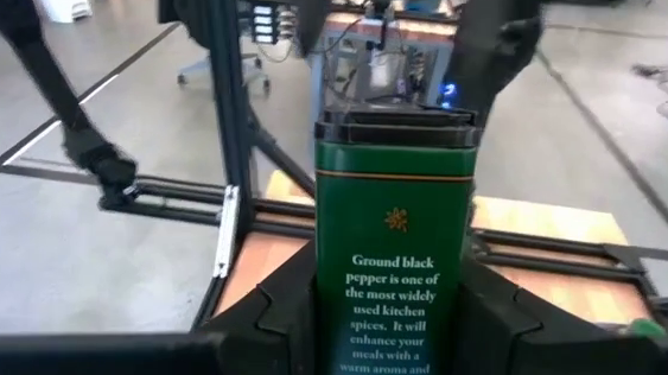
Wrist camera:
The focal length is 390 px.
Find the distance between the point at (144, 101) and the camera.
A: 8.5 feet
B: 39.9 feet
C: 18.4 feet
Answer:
A
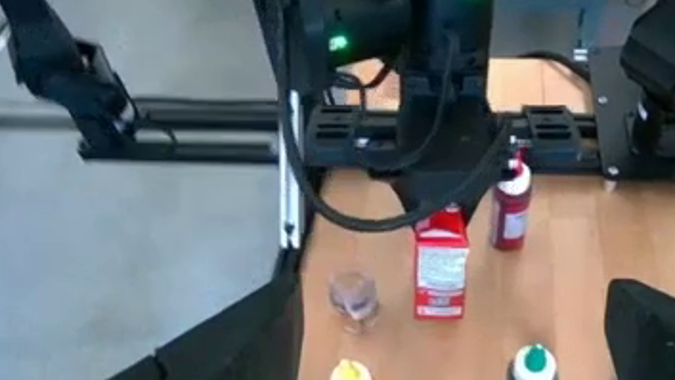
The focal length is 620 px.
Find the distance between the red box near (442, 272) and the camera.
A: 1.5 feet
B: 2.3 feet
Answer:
A
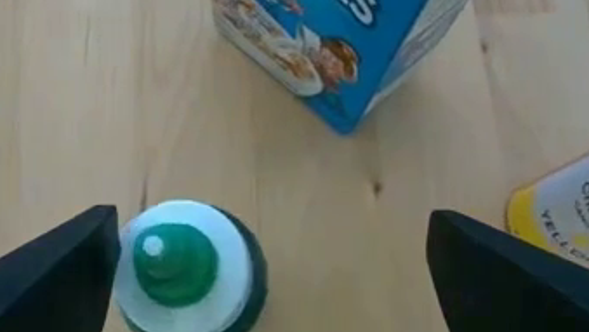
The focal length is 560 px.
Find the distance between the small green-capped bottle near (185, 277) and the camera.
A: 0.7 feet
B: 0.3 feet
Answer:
B
